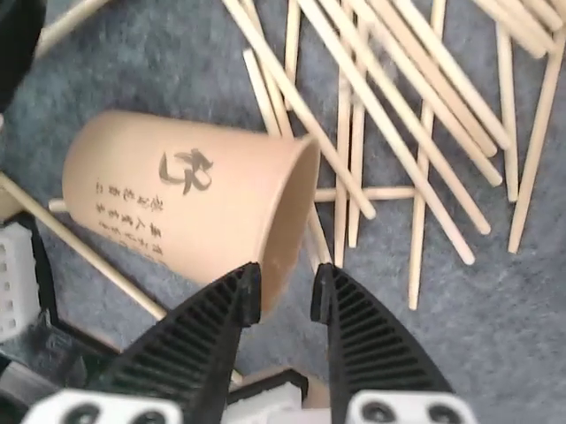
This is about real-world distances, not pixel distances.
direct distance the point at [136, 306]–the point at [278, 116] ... 0.136 meters.
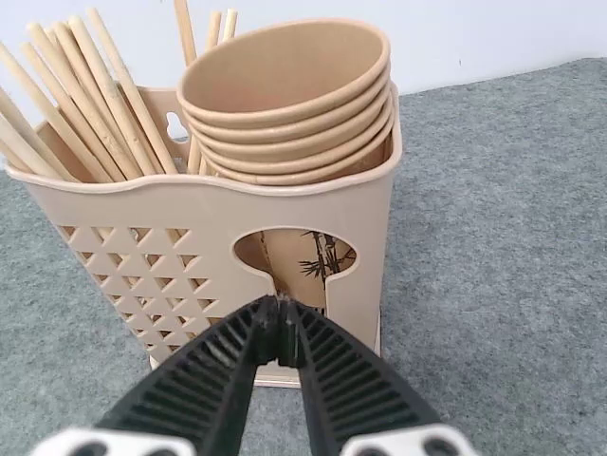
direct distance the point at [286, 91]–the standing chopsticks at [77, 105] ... 0.085 meters.
